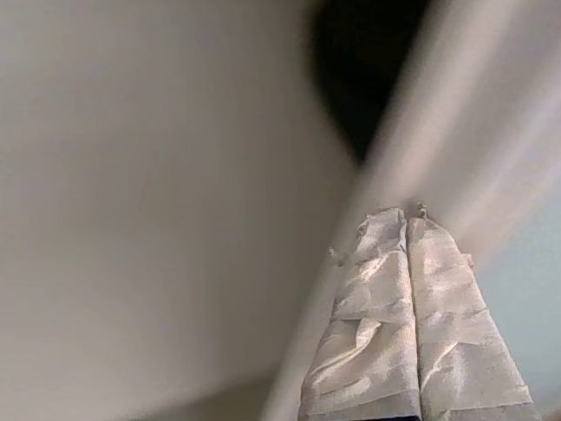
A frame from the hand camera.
Point (268,251) is how far from point (263,52)? Measure in centimeters. 33.7
Point (257,115) is how far from point (324,202)? Measure in centimeters. 16.0
Point (335,148) is how far from point (321,150)? Measure in centimeters. 1.9
Quick one: depth of point (321,150)? Measure in centimeters. 73.0
please estimate depth for point (324,202)
Measure in centimeters. 66.5
What's the distance from my viewpoint to point (263,52)? Measure in centimeters. 81.0
How far does the camera sit from point (335,148)? Measure in centimeters. 73.5
